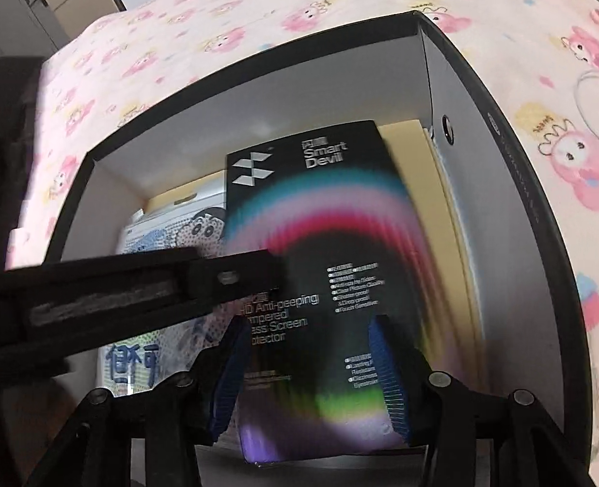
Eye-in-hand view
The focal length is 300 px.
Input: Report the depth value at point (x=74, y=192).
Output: 210 mm
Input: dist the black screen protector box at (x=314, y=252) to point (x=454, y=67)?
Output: 119 mm
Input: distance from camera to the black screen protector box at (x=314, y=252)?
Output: 152 mm
